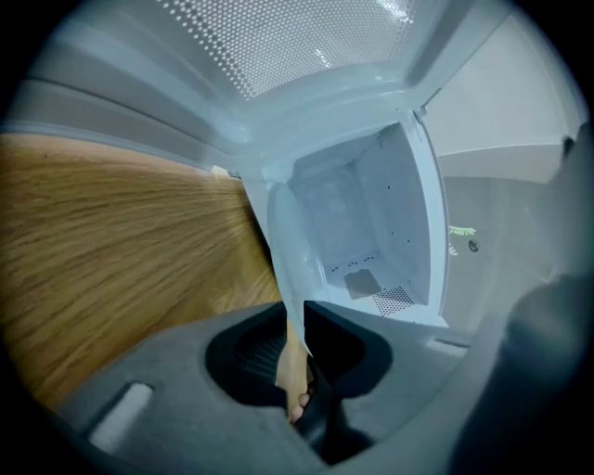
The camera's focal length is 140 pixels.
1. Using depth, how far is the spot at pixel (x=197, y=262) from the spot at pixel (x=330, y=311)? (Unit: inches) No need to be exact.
4 in
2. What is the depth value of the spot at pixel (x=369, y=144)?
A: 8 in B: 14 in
A
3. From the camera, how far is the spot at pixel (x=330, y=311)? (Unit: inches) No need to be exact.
3 in
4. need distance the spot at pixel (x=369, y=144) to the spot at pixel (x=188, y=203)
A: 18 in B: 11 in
B
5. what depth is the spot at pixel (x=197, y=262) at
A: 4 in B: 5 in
A
